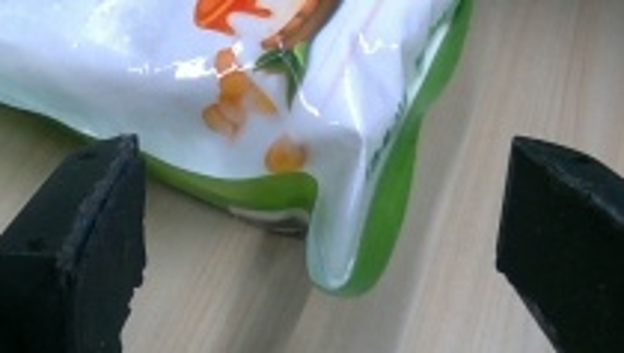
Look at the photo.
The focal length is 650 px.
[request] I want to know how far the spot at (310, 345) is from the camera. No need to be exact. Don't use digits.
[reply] sixteen centimetres
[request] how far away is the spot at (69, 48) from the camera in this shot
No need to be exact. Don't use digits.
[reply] fifteen centimetres
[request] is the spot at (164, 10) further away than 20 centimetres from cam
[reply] no
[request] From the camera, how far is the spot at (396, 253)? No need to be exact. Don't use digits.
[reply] eighteen centimetres
